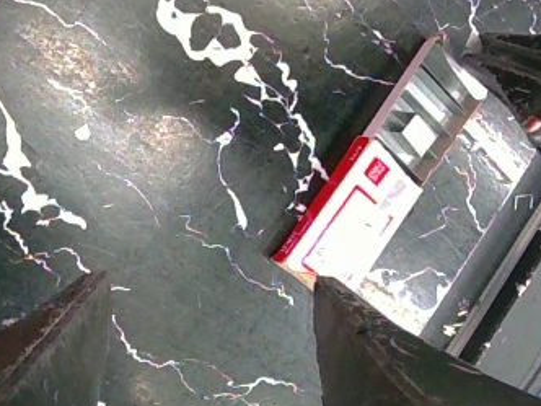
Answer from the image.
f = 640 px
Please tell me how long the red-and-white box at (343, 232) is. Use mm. ~67 millimeters
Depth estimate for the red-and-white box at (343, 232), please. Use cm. ~27.8 centimeters
